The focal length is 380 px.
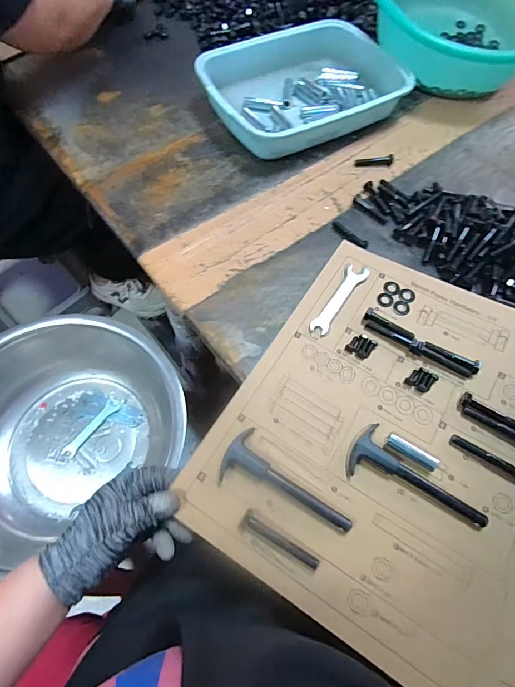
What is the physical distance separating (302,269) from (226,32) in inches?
23.10

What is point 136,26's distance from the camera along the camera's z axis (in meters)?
0.817

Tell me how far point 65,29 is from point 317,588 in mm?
856

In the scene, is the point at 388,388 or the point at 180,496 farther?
the point at 388,388

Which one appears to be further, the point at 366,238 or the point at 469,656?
the point at 366,238

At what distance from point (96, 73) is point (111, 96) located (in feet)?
0.288

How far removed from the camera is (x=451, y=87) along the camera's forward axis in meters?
0.675

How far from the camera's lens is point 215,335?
0.455 m

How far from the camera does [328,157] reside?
0.620 metres

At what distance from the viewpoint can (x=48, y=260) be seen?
112.4cm

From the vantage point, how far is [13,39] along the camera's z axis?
0.576 m

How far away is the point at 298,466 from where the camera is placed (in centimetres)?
36.7

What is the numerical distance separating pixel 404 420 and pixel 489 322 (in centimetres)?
16.7

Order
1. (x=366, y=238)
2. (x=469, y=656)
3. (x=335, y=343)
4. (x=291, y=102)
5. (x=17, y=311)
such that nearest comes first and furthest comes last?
(x=469, y=656), (x=335, y=343), (x=366, y=238), (x=291, y=102), (x=17, y=311)

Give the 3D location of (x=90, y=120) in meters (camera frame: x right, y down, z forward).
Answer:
(-0.290, -0.387, 0.652)

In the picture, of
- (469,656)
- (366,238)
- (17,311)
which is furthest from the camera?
(17,311)

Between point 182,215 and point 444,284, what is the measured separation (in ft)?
1.198

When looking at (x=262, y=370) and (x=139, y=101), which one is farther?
(x=139, y=101)

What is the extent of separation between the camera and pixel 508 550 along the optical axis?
0.339m

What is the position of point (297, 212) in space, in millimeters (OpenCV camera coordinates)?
(59, -194, 556)

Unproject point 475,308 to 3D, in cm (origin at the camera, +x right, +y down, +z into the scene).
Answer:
(26.3, -4.3, 45.2)

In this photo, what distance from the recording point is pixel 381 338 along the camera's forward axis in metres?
0.429

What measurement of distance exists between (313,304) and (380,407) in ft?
0.460
